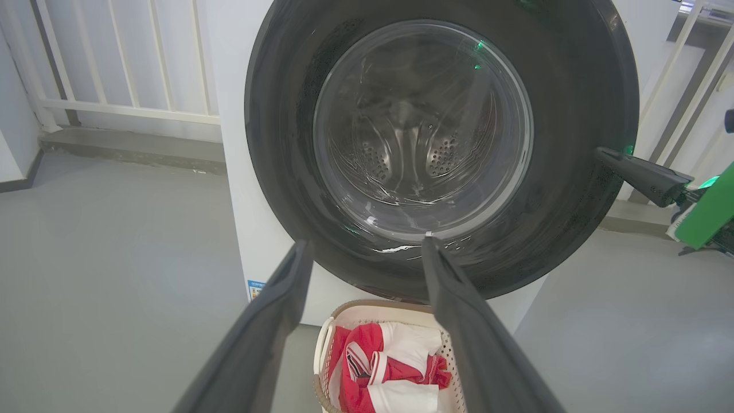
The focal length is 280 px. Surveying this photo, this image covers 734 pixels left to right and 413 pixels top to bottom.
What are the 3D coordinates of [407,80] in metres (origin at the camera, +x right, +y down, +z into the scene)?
(0.057, -0.204, 0.398)

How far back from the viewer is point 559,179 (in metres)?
0.382

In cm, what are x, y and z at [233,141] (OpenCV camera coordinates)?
(-21.9, -13.1, 45.0)

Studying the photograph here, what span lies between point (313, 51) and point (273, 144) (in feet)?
0.462

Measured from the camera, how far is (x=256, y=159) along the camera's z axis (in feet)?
1.413

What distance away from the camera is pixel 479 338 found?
60mm

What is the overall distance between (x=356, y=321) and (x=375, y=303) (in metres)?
0.054

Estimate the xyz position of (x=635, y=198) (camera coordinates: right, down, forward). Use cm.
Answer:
(144.1, -12.8, 144.8)

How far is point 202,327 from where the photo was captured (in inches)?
25.88

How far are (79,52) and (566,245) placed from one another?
79.75 inches

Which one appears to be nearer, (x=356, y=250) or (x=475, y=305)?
(x=475, y=305)

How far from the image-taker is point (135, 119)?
1.463 meters

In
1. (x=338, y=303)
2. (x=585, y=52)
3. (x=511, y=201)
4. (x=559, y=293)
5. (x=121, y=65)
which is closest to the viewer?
(x=585, y=52)

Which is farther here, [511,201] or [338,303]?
[338,303]

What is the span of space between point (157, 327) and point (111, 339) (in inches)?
3.64

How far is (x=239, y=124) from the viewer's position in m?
0.433

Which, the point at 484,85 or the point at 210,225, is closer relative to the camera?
the point at 484,85

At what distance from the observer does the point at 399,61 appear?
0.378 meters

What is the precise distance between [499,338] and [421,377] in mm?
546

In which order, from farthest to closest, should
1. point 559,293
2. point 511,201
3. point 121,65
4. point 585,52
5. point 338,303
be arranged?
point 121,65, point 559,293, point 338,303, point 511,201, point 585,52

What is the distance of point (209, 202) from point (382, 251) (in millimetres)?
969

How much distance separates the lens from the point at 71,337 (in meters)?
0.601

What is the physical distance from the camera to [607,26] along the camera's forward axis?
0.269m
